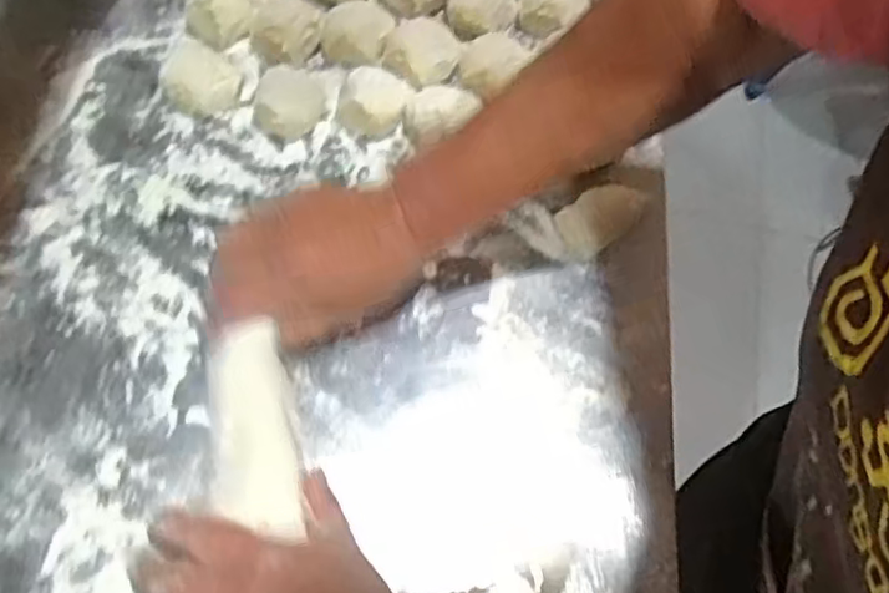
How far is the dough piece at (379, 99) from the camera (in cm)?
55.3
